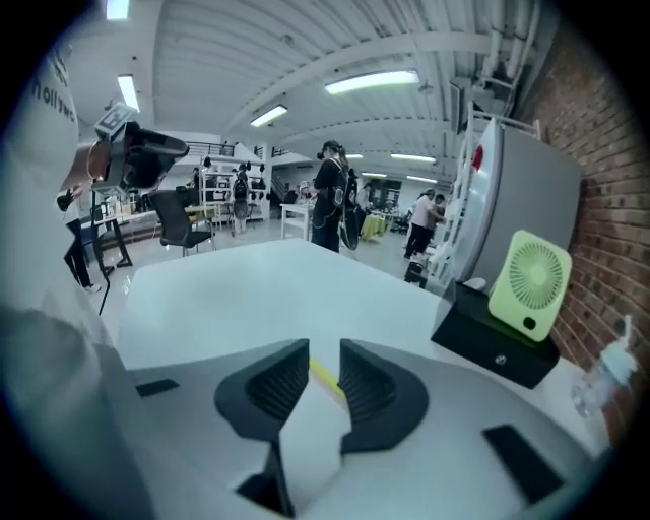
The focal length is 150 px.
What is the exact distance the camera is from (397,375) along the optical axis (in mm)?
63

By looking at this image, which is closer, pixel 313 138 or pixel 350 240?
pixel 350 240

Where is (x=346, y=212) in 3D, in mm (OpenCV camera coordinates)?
(223, -522, 1553)

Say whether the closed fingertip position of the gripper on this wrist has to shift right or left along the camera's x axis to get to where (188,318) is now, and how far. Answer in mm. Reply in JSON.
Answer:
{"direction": "left", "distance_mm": 220}

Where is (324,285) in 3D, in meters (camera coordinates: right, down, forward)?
(-0.002, 0.054, 0.350)

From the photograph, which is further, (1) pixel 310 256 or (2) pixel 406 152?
(2) pixel 406 152

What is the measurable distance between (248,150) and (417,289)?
7293mm

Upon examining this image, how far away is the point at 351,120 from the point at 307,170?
8.255ft

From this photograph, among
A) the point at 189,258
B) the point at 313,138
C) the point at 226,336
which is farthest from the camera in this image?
the point at 313,138

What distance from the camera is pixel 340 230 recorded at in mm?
1592

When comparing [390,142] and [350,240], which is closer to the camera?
[350,240]

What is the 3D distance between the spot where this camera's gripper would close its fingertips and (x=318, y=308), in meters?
0.176

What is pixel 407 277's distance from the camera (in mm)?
2125

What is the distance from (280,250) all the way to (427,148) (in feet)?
16.131

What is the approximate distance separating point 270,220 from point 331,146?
4.081 meters

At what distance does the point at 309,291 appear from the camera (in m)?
0.321

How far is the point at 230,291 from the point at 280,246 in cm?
29.2

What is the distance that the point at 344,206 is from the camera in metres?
1.499

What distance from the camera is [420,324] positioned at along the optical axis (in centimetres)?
26.2

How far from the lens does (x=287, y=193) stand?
512.5cm

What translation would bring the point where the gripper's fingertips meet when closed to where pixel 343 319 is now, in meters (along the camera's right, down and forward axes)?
(0.039, 0.048, 0.155)

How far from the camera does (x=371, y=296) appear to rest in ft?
1.099

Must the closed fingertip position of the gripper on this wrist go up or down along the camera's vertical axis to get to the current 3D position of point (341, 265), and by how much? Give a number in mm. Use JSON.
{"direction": "up", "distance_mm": 43}

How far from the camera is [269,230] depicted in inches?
153.30

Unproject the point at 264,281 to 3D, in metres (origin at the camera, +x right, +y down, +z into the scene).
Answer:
(-0.137, 0.044, 0.329)

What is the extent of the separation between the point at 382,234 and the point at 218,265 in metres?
3.953

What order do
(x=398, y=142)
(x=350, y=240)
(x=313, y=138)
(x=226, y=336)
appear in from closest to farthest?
(x=226, y=336) → (x=350, y=240) → (x=398, y=142) → (x=313, y=138)
